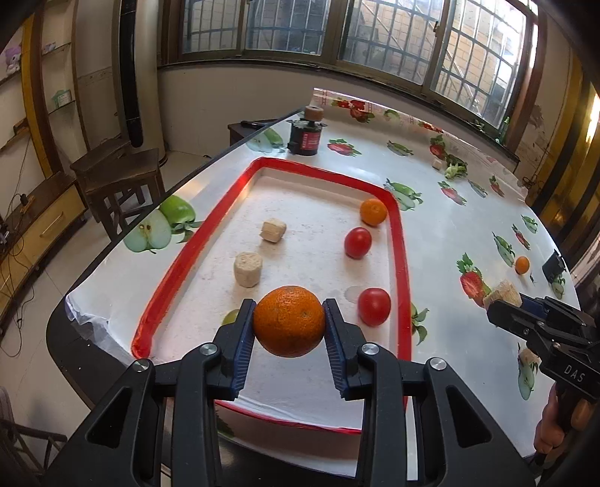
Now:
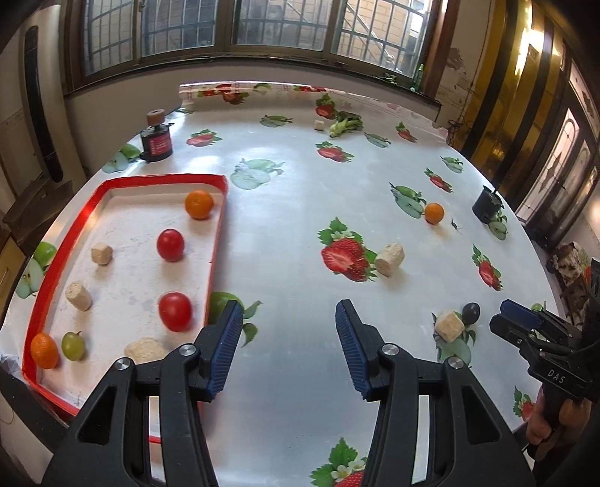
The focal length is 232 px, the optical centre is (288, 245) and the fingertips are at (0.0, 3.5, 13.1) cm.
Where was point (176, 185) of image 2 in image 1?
[341, 186]
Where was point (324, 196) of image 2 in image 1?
[454, 232]
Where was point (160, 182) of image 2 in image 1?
[325, 178]
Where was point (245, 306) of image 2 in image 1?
[418, 311]
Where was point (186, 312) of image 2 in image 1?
[389, 309]
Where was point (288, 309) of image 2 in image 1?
[444, 320]
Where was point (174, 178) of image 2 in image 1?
[341, 179]
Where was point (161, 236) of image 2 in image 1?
[354, 233]
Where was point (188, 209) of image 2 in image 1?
[363, 213]
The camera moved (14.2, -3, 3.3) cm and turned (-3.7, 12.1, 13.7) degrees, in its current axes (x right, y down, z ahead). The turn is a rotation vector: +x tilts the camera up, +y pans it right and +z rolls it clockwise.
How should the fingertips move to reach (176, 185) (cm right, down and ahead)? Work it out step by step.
Match in image 1: (341, 186)
Lens distortion: too large to triangulate
Depth by eye ≈ 28.9 cm
Right of the camera ≈ -15.6 cm
Down from the camera ≈ -8.4 cm
Offset = (right, down, depth) - fingertips = (-15.6, -8.4, 28.9) - (0.0, 3.5, 13.1) = (-15.6, -11.9, 15.8) cm
Between the fingers? no
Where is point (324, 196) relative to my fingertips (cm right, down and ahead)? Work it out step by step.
Match in image 1: (454, 232)
Lens distortion: too large to triangulate
Depth by eye ≈ 33.1 cm
Right of the camera ≈ 5.3 cm
Down from the camera ≈ -7.2 cm
Offset = (right, down, depth) - fingertips = (5.3, -7.2, 33.1) - (0.0, 3.5, 13.1) = (5.3, -10.7, 20.0) cm
Between the fingers? no
